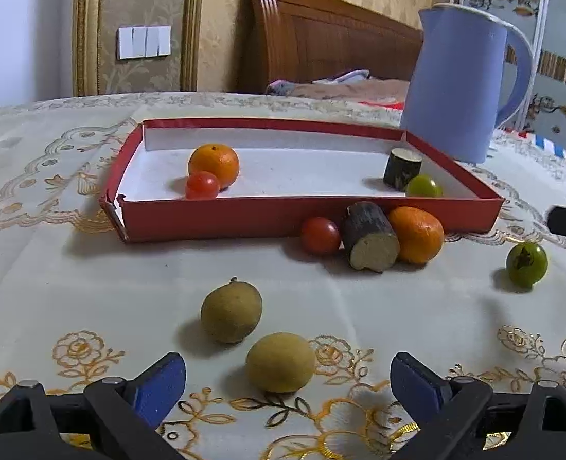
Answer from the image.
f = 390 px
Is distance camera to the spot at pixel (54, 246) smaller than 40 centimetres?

yes

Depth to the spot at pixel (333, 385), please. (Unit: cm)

about 16.0 centimetres

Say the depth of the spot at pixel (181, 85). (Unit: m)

about 1.120 metres

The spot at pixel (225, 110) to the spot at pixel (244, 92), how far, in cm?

about 80.9 centimetres

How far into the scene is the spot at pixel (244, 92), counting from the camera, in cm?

about 133.7 centimetres

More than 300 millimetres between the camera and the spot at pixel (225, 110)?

yes

